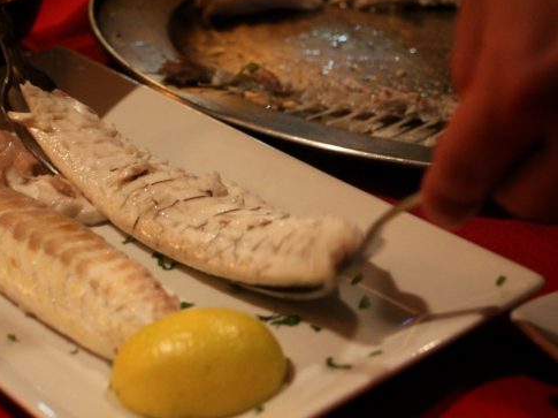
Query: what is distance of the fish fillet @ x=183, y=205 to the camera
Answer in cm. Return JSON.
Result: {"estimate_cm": 67}
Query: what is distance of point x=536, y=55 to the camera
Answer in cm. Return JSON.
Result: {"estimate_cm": 47}
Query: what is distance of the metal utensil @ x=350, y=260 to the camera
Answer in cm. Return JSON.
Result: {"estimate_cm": 59}
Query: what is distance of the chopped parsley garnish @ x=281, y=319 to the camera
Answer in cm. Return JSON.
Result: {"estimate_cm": 61}
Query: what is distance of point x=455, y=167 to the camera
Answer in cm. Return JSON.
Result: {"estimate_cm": 51}
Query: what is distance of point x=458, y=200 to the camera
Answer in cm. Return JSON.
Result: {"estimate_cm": 52}
